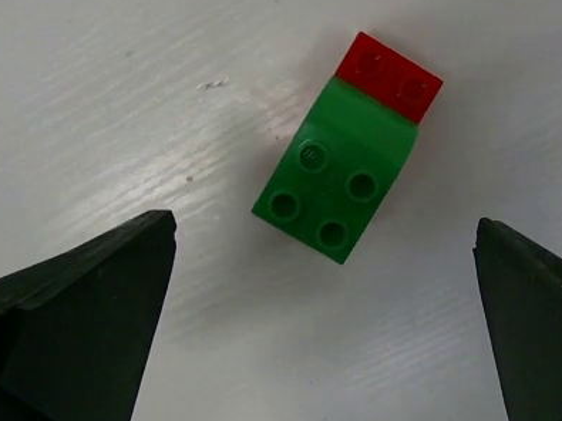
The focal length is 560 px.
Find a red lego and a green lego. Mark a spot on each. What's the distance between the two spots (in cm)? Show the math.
Red lego: pixel (377, 70), depth ≈ 17.3 cm
Green lego: pixel (342, 161), depth ≈ 15.9 cm
Offset across the image ≈ 3.0 cm
Depth offset = 17.3 - 15.9 = 1.4 cm
Total distance = sqrt(offset across the image^2 + depth offset^2) = sqrt(3.0^2 + 1.4^2) = 3.3 cm
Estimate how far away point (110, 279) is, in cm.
11.1
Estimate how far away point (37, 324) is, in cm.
8.5
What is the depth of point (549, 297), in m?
0.09
